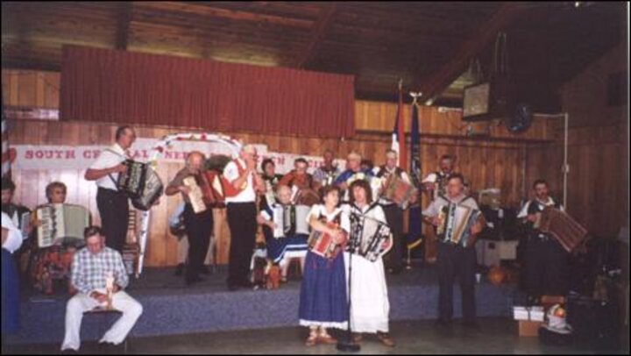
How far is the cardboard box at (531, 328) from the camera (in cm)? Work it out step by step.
Endpoints: (517, 323), (542, 324)
Real size: about 29.5 cm
Size in pixels = sqrt((542 - 517)^2 + (324 - 323)^2) = 25 px
Focal length: about 580 px
Distance = focal length * real size / size in pixels = 580 * 29.5 / 25 = 684.4 cm
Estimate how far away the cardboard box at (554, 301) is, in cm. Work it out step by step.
Endpoints: (540, 301), (565, 301)
Real size: about 29.7 cm
Size in pixels = 565 - 540 = 25 px
Distance = focal length * real size / size in pixels = 580 * 29.7 / 25 = 689.0 cm
